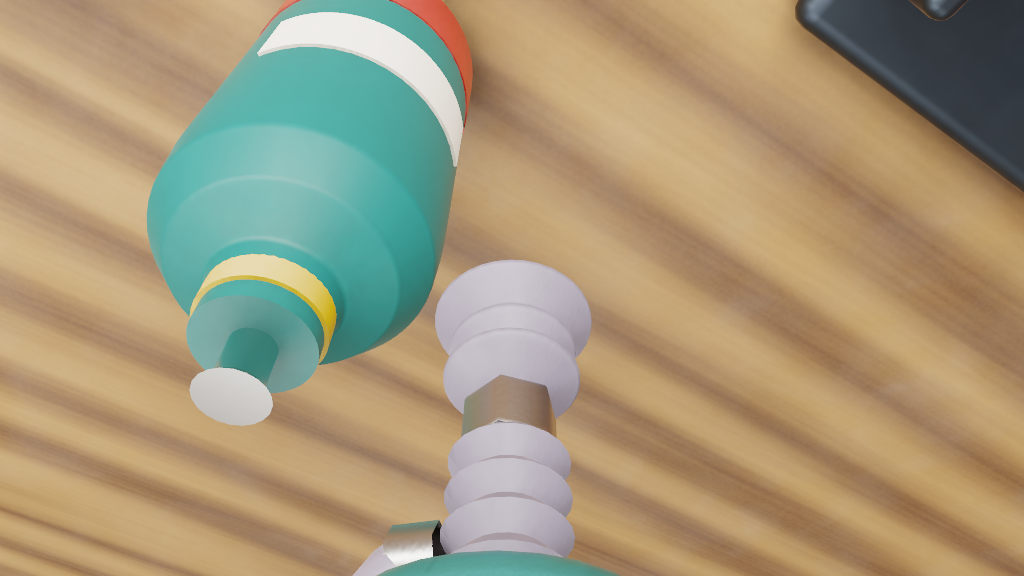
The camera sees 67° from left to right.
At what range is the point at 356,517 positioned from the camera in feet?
1.427

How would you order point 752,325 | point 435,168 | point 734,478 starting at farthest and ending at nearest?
point 734,478
point 752,325
point 435,168

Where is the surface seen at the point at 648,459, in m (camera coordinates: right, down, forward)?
(0.070, 0.088, 0.399)

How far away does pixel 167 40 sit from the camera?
27.1 centimetres

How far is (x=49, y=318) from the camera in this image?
1.150 ft

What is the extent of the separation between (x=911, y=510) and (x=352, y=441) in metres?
0.299

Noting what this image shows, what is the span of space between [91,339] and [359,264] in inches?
9.94

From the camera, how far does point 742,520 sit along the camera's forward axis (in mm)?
428

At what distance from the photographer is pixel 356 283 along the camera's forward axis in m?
0.167

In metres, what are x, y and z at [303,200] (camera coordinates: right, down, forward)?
(-0.042, -0.018, 0.158)

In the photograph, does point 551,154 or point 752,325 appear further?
point 752,325

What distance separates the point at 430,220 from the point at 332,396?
222mm

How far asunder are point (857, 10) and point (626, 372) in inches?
7.12

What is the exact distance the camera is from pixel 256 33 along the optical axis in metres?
0.269

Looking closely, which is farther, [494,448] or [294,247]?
[294,247]

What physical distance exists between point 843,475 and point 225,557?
0.351 metres

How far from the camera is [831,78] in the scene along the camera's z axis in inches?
10.78

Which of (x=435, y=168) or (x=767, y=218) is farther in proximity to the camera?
(x=767, y=218)

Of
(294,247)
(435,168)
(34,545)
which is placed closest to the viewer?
(294,247)

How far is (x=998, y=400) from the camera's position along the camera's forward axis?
14.47 inches

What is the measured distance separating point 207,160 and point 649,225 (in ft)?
0.632

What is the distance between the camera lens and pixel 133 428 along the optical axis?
39.4 cm

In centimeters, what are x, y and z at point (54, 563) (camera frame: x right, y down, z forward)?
(-27.6, 16.6, 47.0)
